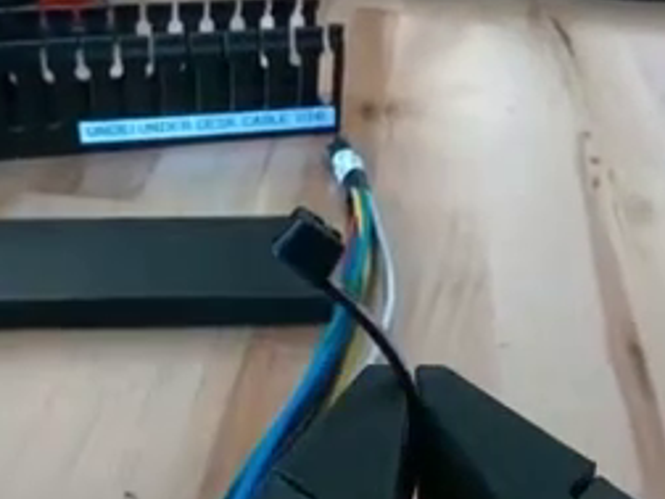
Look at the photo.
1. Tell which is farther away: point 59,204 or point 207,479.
point 59,204
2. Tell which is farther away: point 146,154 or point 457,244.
point 146,154
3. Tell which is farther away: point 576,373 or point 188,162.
point 188,162
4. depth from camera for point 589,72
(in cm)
44.3
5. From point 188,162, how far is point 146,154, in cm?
2.0
